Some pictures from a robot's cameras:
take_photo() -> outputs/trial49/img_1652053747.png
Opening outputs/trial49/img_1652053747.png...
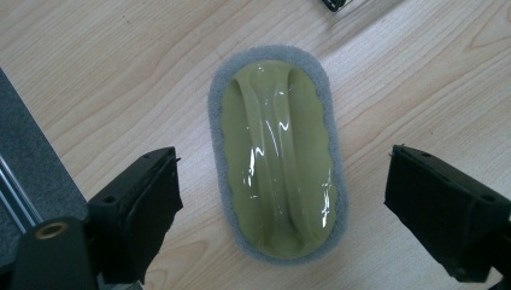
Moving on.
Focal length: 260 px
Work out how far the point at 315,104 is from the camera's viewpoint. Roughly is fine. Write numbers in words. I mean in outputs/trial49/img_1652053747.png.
six inches

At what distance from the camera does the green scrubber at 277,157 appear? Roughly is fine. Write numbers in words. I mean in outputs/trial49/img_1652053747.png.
five inches

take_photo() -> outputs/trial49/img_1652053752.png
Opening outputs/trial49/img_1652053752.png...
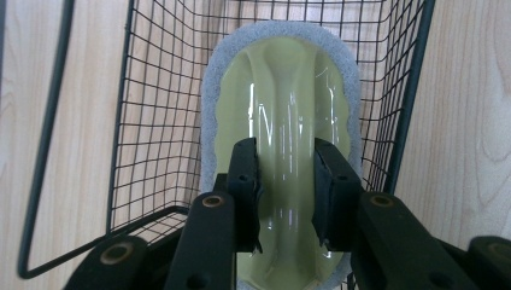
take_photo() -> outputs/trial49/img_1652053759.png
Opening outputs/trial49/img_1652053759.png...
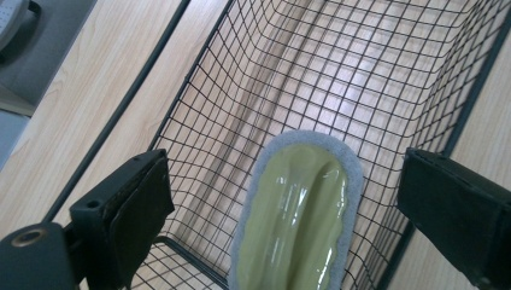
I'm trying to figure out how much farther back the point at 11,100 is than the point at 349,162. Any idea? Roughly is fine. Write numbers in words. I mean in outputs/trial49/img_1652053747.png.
thirty inches

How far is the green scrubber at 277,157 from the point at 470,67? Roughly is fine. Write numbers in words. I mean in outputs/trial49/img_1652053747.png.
six inches

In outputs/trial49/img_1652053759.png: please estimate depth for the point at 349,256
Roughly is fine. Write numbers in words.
seven inches

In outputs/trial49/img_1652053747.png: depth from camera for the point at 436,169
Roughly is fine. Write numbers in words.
three inches

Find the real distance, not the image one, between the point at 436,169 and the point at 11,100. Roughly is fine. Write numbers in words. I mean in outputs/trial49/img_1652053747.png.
fifty inches

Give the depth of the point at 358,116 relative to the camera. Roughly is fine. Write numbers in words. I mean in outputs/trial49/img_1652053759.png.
eight inches

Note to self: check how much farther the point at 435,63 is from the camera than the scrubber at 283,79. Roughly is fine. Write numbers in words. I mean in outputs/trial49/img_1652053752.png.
three inches

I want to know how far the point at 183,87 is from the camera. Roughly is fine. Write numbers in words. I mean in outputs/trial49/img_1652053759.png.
seven inches

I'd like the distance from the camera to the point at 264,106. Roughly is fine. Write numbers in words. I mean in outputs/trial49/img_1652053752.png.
three inches

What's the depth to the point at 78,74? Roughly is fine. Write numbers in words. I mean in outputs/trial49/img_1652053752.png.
ten inches

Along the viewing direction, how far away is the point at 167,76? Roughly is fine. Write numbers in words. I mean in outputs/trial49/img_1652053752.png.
nine inches

